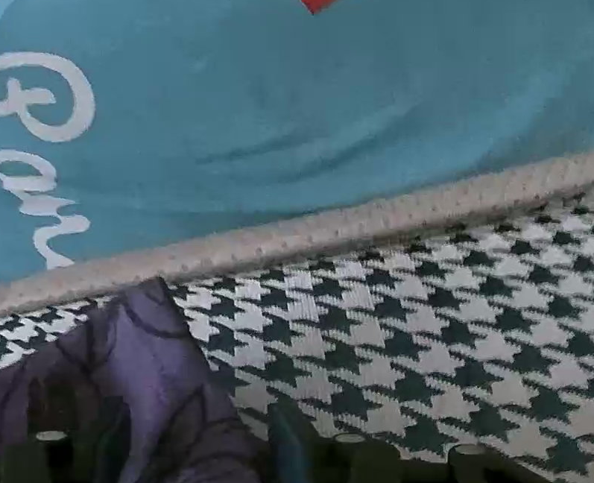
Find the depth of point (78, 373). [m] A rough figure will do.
The distance between the lens and point (78, 373) is 0.18 meters.
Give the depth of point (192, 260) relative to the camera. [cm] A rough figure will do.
In camera coordinates, point (192, 260) has a depth of 29 centimeters.
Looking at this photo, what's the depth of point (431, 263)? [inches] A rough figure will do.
In this image, the depth of point (431, 263) is roughly 11 inches.
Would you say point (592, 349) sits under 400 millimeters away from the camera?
yes
